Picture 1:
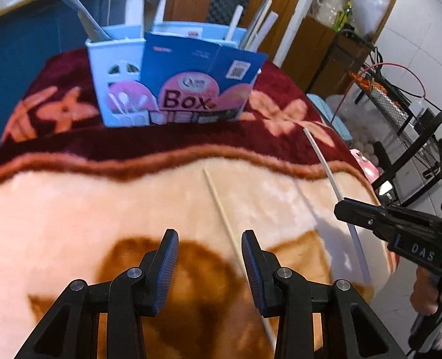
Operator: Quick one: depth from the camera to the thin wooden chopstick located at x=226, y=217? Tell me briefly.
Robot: Looks like 0.176 meters.
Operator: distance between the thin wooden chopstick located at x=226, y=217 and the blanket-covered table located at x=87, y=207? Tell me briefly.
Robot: About 0.126 meters apart.
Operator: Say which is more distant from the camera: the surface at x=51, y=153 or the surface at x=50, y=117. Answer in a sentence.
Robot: The more distant is the surface at x=50, y=117.
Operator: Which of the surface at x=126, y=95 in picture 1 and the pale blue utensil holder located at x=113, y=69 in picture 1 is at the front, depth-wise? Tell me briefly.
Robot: the pale blue utensil holder located at x=113, y=69 in picture 1
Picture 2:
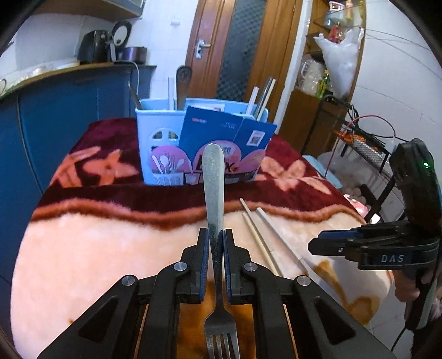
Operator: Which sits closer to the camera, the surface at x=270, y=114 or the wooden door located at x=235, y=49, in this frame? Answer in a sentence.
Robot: That's the wooden door located at x=235, y=49.
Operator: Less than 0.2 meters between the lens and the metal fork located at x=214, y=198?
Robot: Yes.
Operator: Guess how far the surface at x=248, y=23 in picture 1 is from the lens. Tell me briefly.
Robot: Roughly 1.074 meters.
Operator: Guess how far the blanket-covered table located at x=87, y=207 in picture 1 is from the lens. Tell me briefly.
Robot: Roughly 0.145 meters from the viewpoint.
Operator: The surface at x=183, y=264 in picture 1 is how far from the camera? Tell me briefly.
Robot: 0.144 meters from the camera.
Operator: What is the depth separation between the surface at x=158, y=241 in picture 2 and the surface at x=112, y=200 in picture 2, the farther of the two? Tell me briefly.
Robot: 0.027 meters, approximately.
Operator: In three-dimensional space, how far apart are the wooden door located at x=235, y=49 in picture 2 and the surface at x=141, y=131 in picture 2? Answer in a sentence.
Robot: They're about 1.388 meters apart.
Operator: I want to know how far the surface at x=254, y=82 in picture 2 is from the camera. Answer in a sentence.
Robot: That's 1.224 meters.
